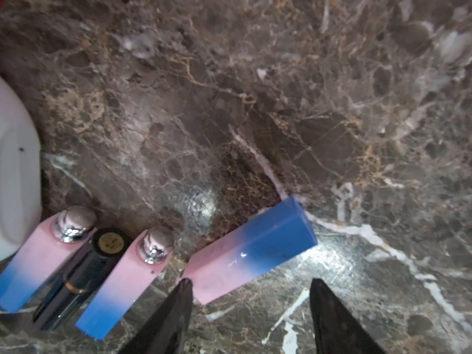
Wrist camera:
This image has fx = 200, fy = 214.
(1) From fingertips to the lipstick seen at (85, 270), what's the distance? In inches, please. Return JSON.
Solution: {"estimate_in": 3.5}
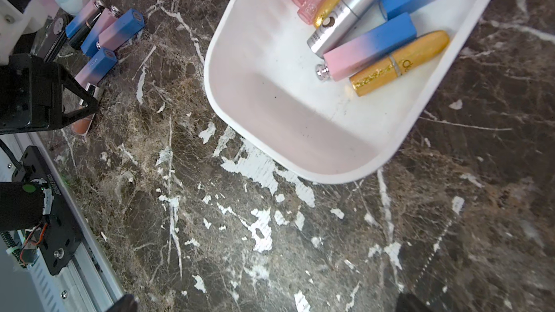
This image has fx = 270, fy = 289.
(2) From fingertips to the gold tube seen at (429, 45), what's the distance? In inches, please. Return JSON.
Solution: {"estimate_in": 7.6}
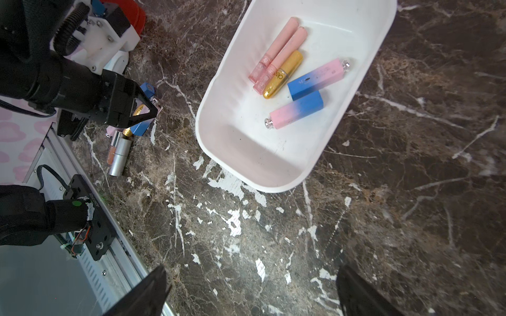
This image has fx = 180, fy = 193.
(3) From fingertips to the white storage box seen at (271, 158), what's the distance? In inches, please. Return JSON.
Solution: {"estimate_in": 6.9}
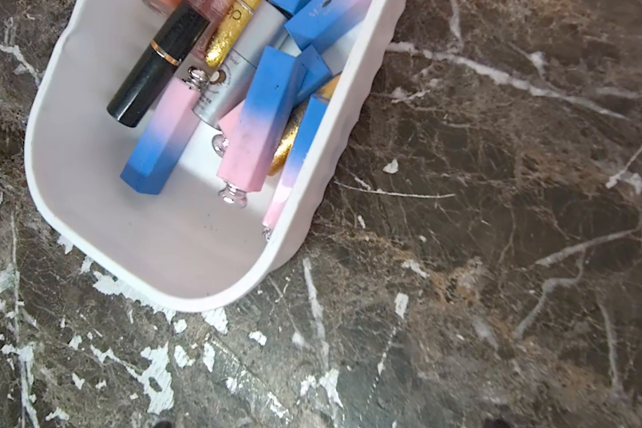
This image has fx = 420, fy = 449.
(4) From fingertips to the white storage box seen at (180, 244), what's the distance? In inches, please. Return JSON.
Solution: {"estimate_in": 6.8}
